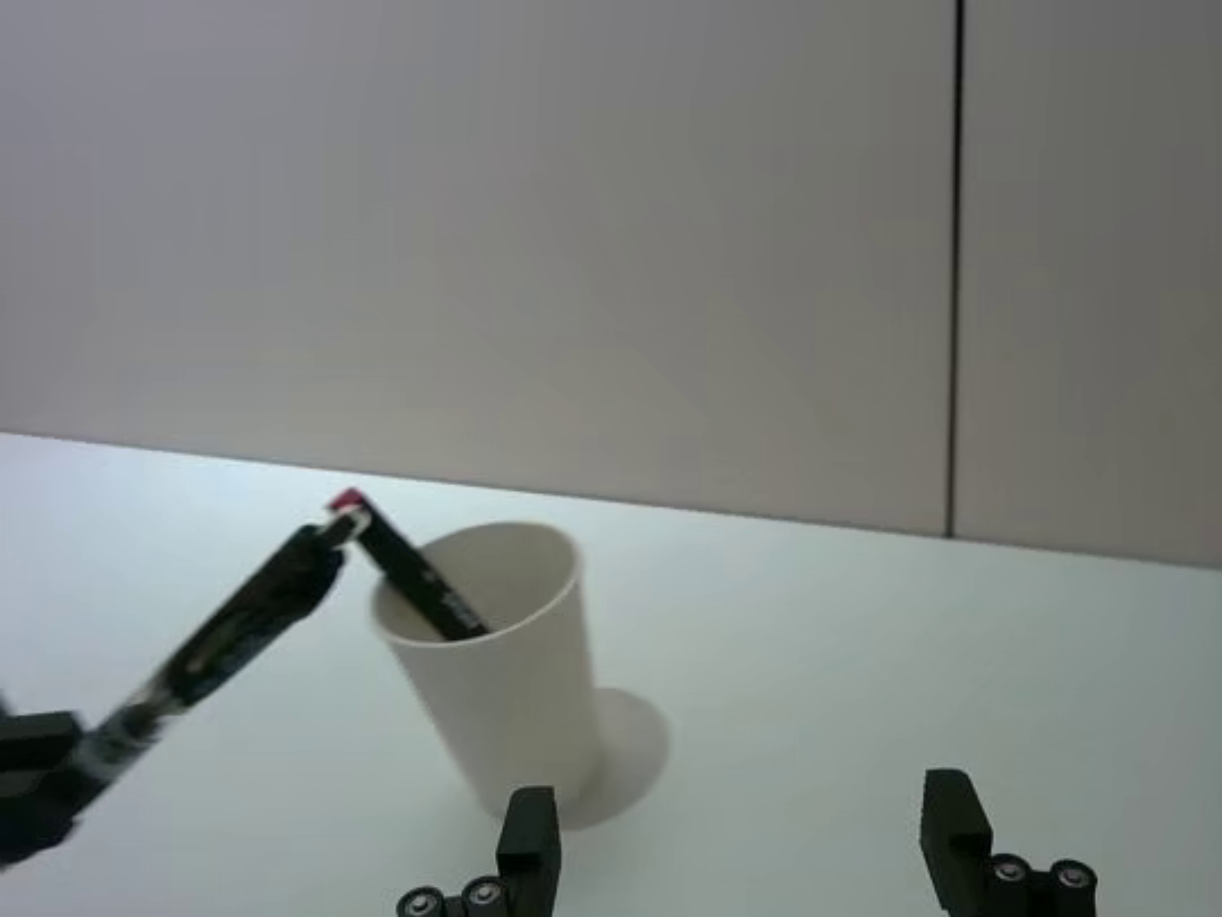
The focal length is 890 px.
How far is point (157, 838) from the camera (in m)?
0.43
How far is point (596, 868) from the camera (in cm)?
38.2
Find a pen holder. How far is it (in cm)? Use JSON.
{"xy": [505, 696], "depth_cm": 35.3}
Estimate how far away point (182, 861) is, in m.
0.41
